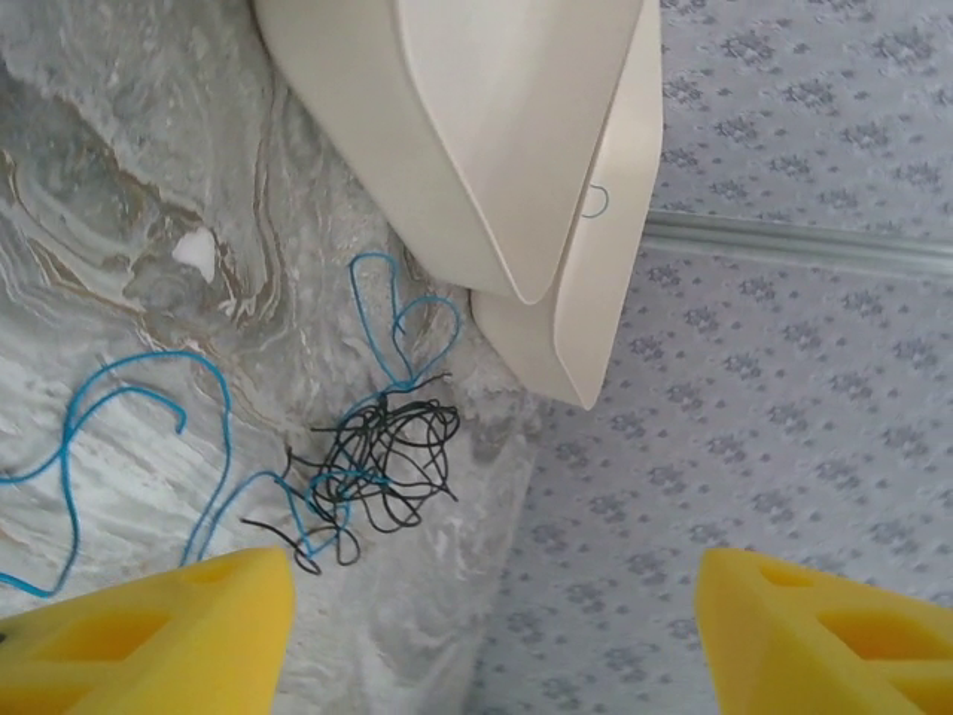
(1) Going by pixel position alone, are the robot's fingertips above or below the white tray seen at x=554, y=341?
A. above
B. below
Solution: B
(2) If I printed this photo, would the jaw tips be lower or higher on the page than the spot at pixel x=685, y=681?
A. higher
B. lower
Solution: A
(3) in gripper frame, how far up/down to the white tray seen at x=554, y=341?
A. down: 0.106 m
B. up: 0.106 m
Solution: A
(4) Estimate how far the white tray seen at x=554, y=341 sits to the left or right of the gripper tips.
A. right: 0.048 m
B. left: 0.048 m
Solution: A
